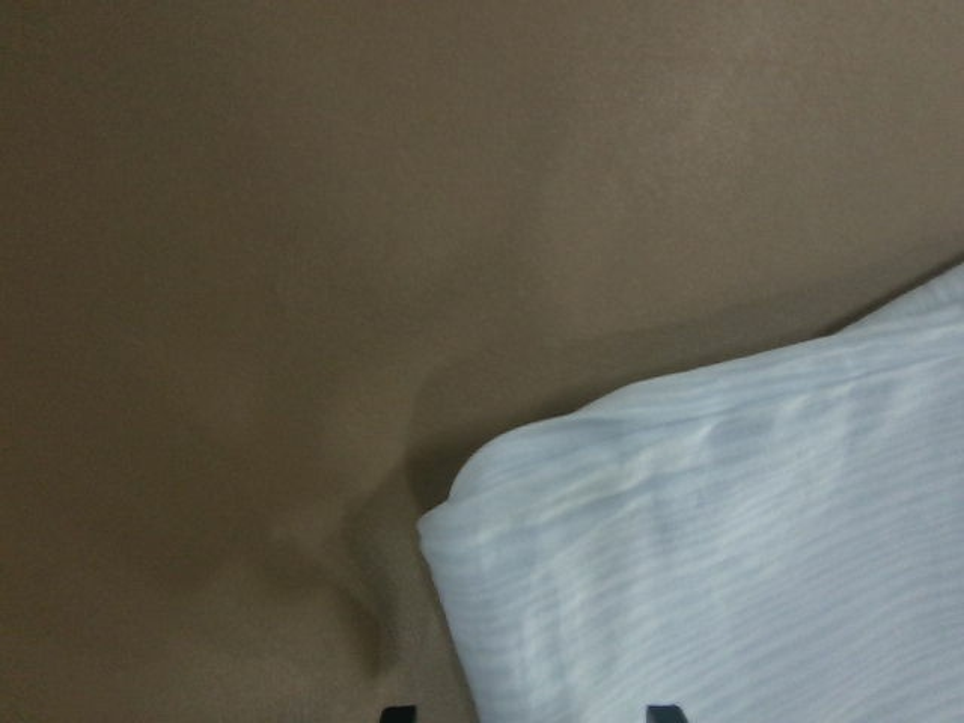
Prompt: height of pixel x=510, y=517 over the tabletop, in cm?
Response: Its height is 2.1cm.

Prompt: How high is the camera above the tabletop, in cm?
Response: It's 15.1cm up.

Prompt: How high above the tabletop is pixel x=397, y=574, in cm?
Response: It's 0.0cm up.

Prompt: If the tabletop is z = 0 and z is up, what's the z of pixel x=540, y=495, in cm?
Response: Its height is 1.9cm.

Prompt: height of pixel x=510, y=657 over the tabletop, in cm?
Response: It's 1.9cm up.

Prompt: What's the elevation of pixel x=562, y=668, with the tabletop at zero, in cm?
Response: It's 1.6cm up.

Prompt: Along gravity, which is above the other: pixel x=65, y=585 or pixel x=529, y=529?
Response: Pixel x=529, y=529 is higher.

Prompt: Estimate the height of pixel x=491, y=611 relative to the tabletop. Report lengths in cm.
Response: Its height is 2.0cm.

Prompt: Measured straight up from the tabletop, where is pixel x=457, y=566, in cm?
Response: It's 2.0cm up.

